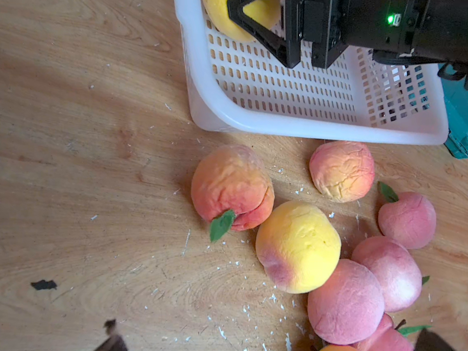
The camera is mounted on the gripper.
If a robot misplaced the pink peach located at <378, 252> onto the yellow peach located at <299, 244>'s location, which direction in the image fixes it, right or left? Return JSON.
=> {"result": "right"}
From the camera's spot, on which side of the green leaf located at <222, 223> should I tell someone to look for the pink peach located at <378, 252>, left or right? Return JSON.
=> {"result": "right"}
If the yellow peach located at <299, 244> had been mistakenly moved to exactly where the green leaf is, which way would it need to go back in the image, left or right? Return JSON.
=> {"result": "right"}
